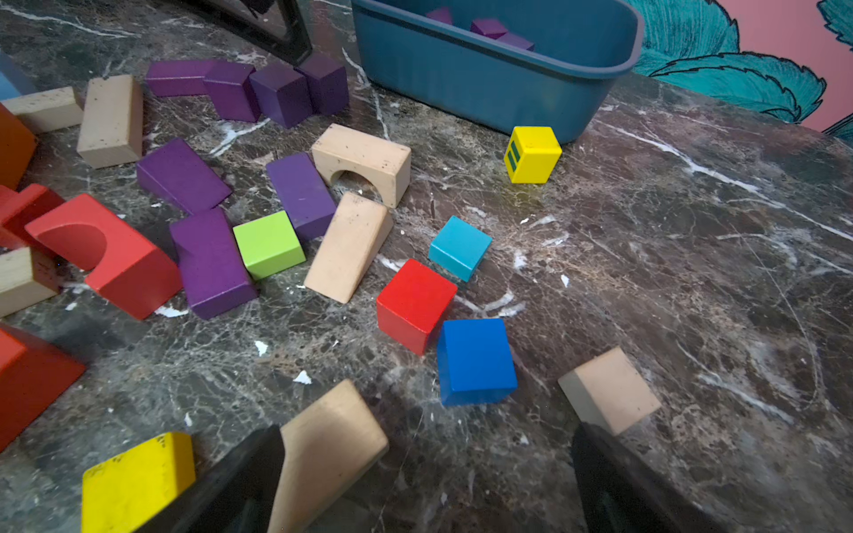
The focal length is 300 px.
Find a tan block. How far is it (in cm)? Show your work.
Position in the image: (609, 392)
Endpoints: (577, 414), (639, 373)
Apparent span = sqrt((639 - 577)^2 + (414 - 373)^2) = 74 px
Real span: about 3.4 cm
Distance = focal length * real span / apparent span = 300 * 3.4 / 74 = 13.8 cm
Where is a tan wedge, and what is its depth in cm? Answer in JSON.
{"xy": [323, 443], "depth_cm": 11.1}
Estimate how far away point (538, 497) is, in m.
0.132
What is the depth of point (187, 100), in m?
0.259
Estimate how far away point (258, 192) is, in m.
0.212
